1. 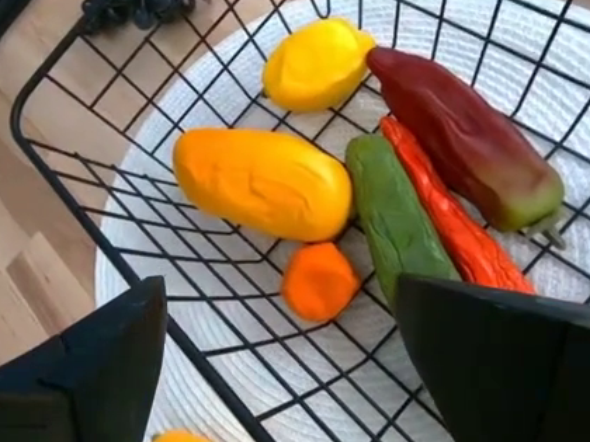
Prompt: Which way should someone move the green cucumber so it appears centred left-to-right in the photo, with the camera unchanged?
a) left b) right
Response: a) left

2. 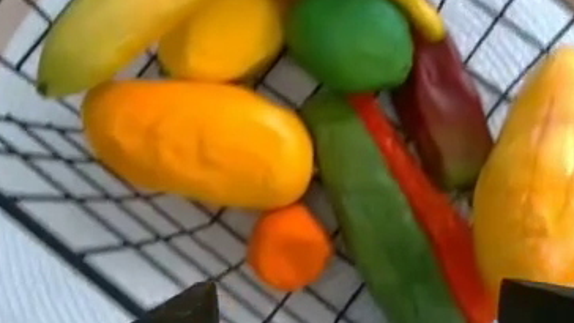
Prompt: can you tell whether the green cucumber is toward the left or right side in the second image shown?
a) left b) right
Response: b) right

